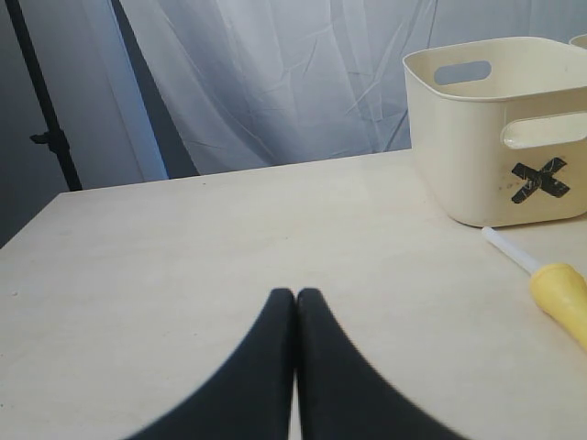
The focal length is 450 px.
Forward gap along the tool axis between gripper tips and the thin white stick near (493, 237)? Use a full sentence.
The thin white stick near (493, 237) lies ahead of the gripper tips, along the gripper axis, by 30.9 centimetres.
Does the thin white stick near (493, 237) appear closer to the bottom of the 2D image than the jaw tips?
No.
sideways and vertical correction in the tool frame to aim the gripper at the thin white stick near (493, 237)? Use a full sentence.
The alignment correction needed for the thin white stick near (493, 237) in gripper coordinates is 19.8 centimetres right and 12.2 centimetres down.
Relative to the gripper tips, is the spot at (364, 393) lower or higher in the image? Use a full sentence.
The spot at (364, 393) is lower in the image.
